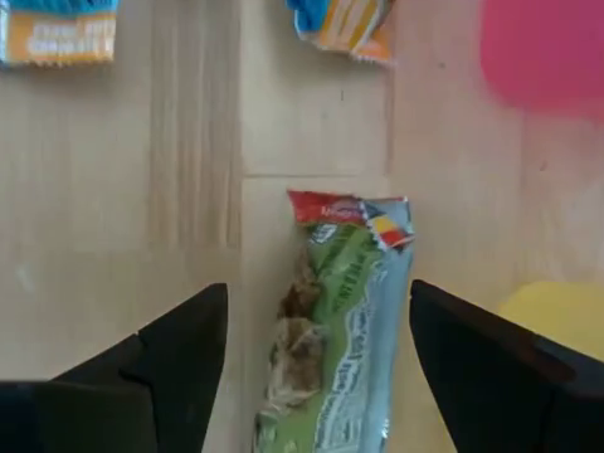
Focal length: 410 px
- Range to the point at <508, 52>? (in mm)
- 134 millimeters
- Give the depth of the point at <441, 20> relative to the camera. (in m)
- 0.127 meters
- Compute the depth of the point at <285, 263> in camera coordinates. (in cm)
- 12.2 centimeters
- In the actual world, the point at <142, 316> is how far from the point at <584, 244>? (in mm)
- 153 millimeters
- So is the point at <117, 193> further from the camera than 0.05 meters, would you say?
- yes
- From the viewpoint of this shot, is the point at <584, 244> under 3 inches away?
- no
